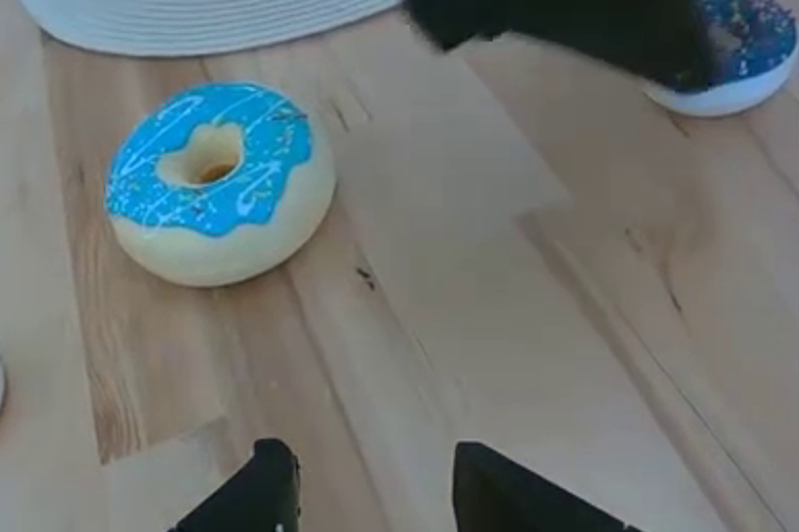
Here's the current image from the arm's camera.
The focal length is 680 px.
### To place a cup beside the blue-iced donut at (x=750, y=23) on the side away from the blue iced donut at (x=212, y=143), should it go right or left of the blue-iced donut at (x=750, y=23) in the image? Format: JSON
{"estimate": "right"}

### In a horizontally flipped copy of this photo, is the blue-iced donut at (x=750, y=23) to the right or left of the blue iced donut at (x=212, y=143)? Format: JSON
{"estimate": "left"}

